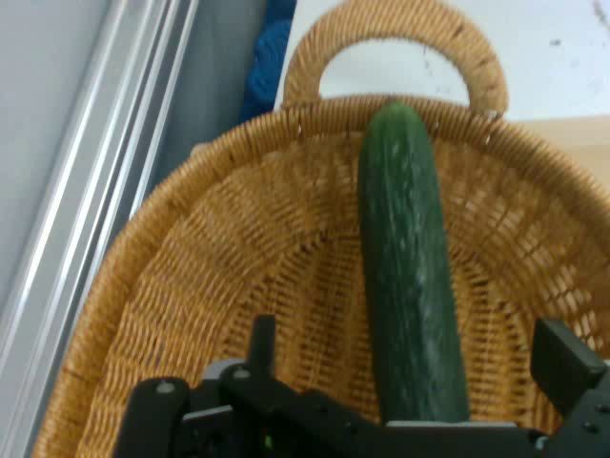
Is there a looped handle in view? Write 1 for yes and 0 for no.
1
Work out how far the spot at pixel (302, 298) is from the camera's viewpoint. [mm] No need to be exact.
That's 336 millimeters.
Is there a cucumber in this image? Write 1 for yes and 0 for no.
1
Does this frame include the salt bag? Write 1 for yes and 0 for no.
0
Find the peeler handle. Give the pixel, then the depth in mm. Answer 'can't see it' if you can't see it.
can't see it
